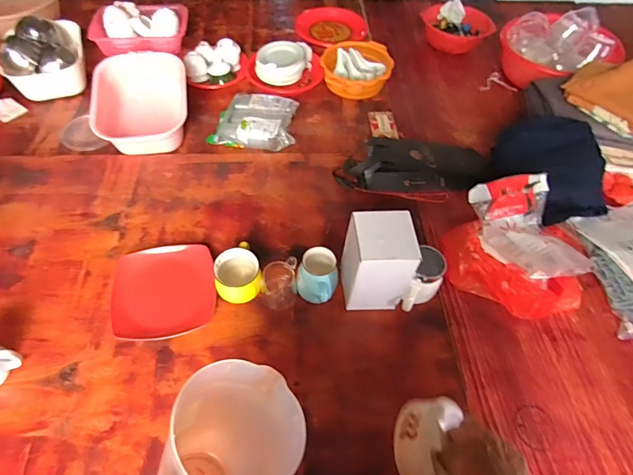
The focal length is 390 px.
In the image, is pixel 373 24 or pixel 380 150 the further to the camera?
pixel 373 24

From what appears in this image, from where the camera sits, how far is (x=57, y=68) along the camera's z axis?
3.690 feet

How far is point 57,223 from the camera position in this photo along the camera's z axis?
0.904 m

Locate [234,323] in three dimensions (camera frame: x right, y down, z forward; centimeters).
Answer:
(-16.8, 17.4, 78.5)

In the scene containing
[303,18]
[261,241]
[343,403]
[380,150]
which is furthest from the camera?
[303,18]

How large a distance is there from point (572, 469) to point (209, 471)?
2.001 ft

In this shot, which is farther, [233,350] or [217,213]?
[217,213]

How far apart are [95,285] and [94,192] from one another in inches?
10.67

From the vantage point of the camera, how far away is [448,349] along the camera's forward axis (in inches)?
30.56

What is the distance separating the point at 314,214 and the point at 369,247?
1.012ft

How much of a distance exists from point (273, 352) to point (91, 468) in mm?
355

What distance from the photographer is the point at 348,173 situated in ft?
3.271

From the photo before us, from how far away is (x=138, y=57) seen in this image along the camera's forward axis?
3.494ft

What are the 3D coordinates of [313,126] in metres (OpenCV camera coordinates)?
(-0.010, -0.327, 1.154)

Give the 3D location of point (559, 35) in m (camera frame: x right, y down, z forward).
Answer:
(0.751, -0.625, 1.245)

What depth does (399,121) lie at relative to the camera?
1.173 metres

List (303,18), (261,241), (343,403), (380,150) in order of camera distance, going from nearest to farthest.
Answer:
(343,403)
(261,241)
(380,150)
(303,18)

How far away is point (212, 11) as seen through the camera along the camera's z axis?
4.869 ft

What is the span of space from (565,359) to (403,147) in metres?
0.585

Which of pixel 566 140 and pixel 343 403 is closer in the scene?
pixel 343 403

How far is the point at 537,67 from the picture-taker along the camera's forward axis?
1.172m

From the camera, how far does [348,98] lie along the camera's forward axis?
1212 millimetres

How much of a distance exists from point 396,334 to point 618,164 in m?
0.773
